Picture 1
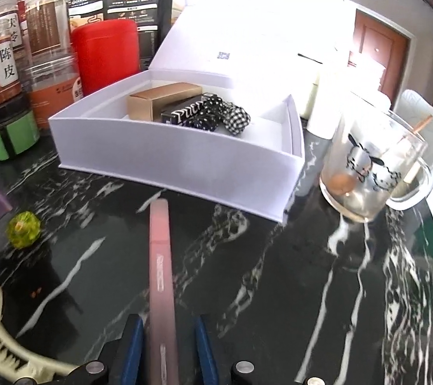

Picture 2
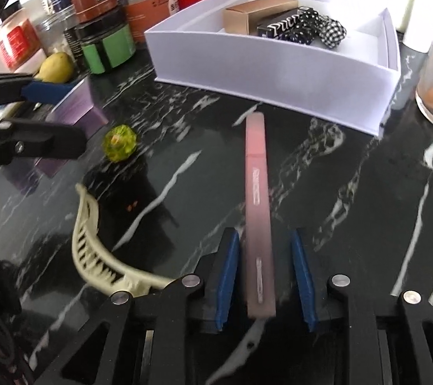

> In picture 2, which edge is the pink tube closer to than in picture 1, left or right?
Right.
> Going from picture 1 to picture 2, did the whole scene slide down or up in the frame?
Up.
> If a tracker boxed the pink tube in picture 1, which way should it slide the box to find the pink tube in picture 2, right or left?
Right.
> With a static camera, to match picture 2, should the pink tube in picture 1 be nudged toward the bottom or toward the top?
Toward the top.
